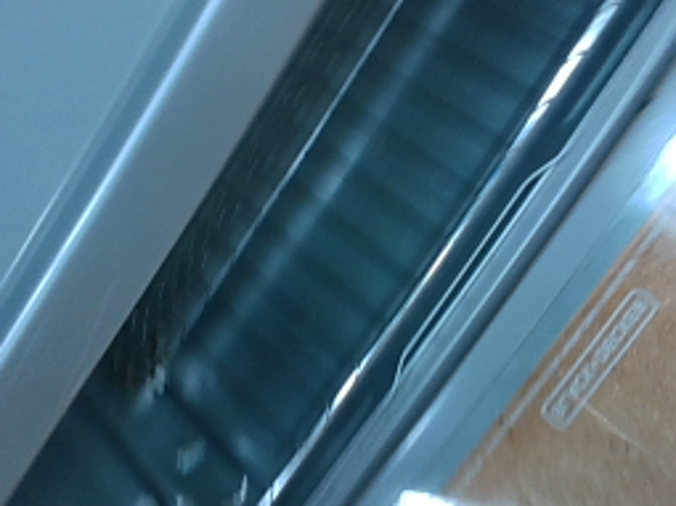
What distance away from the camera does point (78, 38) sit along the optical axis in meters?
0.193

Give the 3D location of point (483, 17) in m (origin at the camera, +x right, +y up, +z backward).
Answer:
(0.062, 0.101, -0.344)

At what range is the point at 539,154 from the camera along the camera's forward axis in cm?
30.7

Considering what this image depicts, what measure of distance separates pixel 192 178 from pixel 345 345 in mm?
170

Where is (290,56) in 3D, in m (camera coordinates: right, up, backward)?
(-0.011, 0.047, -0.193)

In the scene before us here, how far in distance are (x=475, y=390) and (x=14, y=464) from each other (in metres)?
0.172

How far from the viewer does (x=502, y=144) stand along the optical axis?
325mm

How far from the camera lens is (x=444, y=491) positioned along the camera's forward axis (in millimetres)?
321

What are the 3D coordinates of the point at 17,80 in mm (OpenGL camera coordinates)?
(-79, 42, -203)

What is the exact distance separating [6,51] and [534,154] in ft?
0.617

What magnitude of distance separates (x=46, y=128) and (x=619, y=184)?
0.203 m

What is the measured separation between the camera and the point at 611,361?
0.301 meters

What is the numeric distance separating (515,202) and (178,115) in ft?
0.524

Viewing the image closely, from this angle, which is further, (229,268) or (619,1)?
(229,268)

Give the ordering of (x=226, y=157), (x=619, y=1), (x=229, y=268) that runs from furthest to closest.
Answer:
1. (x=229, y=268)
2. (x=619, y=1)
3. (x=226, y=157)

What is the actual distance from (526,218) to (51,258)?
0.175 meters

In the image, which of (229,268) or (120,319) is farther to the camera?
(229,268)

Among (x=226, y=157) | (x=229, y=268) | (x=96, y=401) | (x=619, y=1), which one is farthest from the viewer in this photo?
(x=229, y=268)

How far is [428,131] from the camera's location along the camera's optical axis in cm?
34.8

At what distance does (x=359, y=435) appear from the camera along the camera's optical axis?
32.0cm

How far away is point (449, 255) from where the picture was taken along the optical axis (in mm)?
322

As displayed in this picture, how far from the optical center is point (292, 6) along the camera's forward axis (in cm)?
18.7
